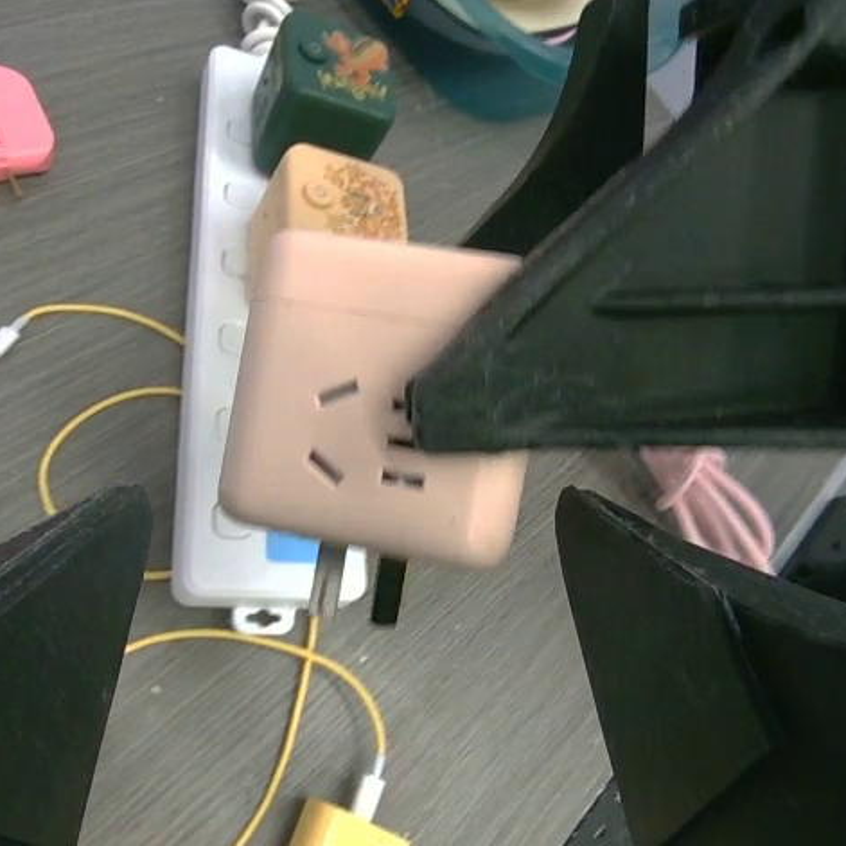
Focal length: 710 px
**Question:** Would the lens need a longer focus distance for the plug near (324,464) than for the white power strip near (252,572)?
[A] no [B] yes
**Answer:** A

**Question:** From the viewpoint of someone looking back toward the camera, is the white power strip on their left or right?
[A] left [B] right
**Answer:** B

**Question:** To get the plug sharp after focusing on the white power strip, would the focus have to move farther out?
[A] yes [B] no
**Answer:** B

